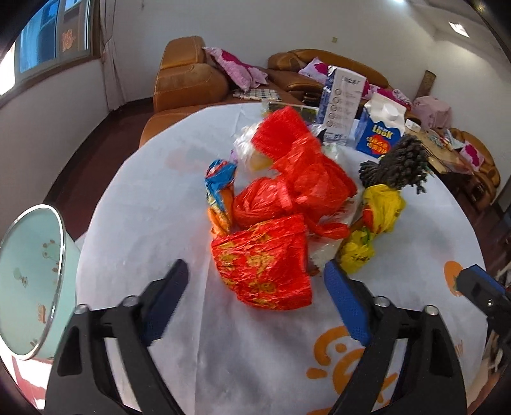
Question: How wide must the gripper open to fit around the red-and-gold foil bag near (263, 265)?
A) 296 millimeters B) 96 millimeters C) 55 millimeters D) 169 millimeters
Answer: C

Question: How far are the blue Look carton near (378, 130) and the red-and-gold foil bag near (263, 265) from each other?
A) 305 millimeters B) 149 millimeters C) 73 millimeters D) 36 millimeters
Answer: A

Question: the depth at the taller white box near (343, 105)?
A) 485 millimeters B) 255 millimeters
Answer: B

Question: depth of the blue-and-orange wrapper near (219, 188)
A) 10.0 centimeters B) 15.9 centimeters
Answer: B

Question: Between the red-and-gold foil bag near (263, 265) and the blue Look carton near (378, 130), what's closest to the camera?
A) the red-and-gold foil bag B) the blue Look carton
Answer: A

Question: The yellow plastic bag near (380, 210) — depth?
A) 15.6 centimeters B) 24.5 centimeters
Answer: A

